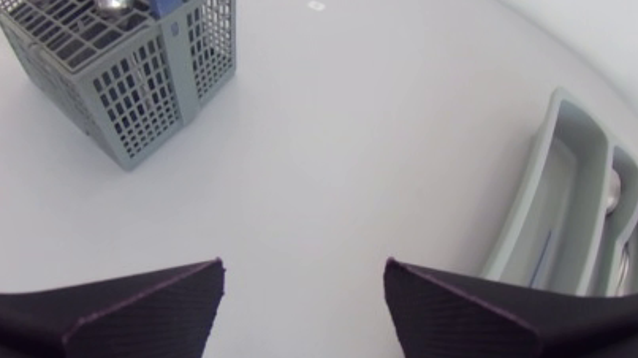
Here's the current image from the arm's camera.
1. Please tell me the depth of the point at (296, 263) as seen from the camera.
25.1 cm
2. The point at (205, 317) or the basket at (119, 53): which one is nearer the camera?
the point at (205, 317)
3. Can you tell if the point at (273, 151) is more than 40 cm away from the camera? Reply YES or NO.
NO
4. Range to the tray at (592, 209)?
26.1 cm
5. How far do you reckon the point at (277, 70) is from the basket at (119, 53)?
17.9 cm
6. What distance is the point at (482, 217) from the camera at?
29.1 cm
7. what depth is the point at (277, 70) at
33.7 cm
